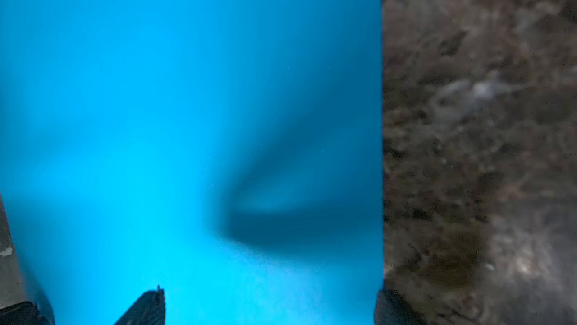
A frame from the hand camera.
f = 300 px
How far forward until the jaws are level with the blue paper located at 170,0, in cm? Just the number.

5.0

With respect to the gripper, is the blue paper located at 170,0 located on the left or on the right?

left

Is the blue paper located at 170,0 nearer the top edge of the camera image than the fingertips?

yes

